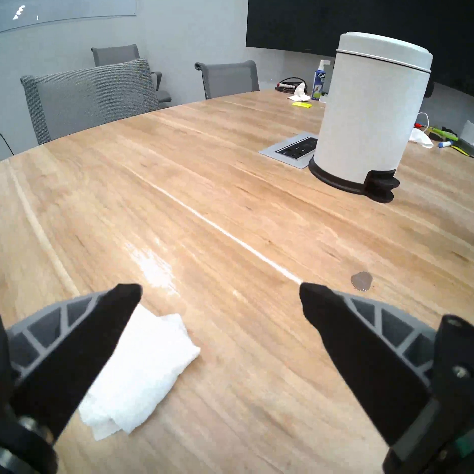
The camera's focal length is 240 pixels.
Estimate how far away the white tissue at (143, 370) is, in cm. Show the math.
Physical size ≈ 12.2 cm
Endpoints: (105, 437), (177, 314)
Apparent size = √((177 - 105)² + (437 - 314)²) = 143 px
Depth = focal length × physical size / apparent size = 240 × 12.2 / 143 = 20.5 cm
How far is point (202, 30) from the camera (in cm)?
166.3
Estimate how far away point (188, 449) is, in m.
0.158
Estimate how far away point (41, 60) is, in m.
1.674
